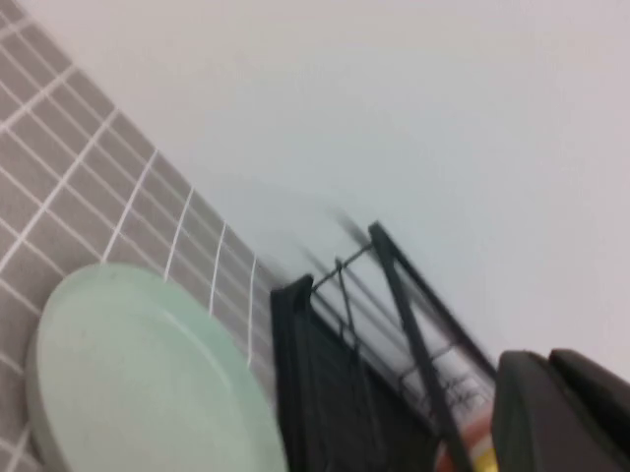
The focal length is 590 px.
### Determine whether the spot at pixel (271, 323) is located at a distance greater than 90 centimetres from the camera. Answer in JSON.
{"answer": false}

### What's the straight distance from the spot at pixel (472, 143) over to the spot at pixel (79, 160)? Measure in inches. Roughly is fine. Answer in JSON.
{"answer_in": 14}

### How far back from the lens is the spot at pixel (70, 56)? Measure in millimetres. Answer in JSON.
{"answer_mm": 526}

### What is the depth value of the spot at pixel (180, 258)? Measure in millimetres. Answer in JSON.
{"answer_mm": 493}

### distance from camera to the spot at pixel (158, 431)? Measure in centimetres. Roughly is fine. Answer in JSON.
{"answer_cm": 35}

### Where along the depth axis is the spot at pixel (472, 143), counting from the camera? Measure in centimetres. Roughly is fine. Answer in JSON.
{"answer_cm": 58}

